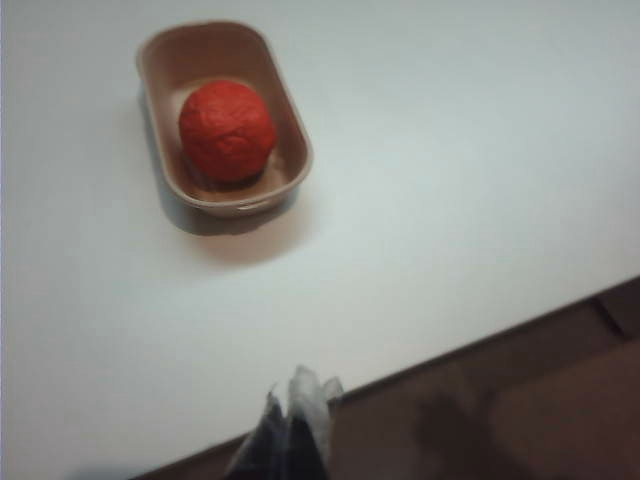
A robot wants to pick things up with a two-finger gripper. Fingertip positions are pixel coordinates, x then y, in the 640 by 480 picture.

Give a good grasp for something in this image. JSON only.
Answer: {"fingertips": [[250, 92], [293, 91]]}

